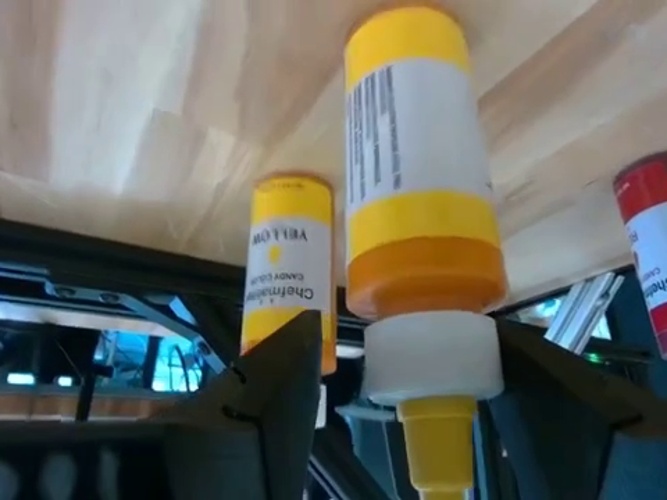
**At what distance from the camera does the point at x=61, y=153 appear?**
173mm.

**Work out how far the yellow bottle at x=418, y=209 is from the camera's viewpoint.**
88mm.

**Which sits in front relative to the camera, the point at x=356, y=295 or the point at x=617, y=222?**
The point at x=356, y=295.

